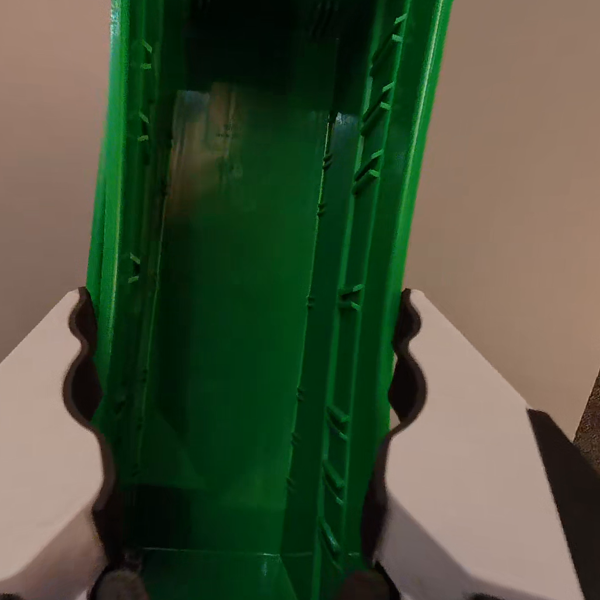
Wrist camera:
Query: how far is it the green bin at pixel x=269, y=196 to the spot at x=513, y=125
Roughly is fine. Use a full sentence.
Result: The direct distance between the green bin at pixel x=269, y=196 and the spot at x=513, y=125 works out to 22 cm.
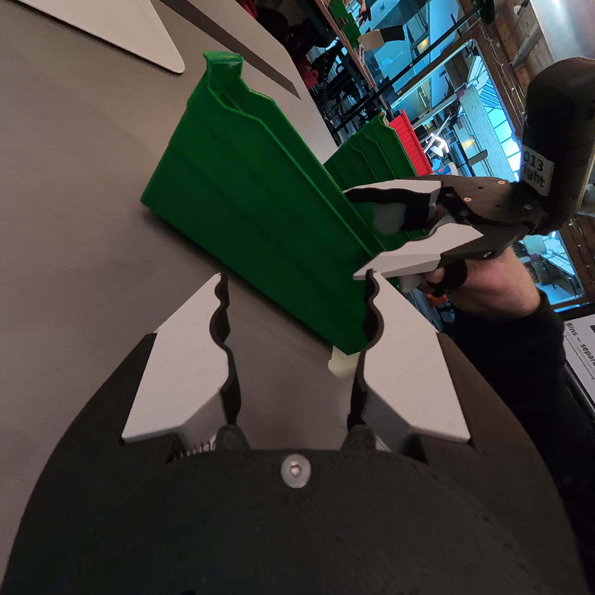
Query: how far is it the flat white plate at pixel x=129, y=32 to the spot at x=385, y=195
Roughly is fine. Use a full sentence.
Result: The direct distance between the flat white plate at pixel x=129, y=32 and the spot at x=385, y=195 works out to 30 cm.
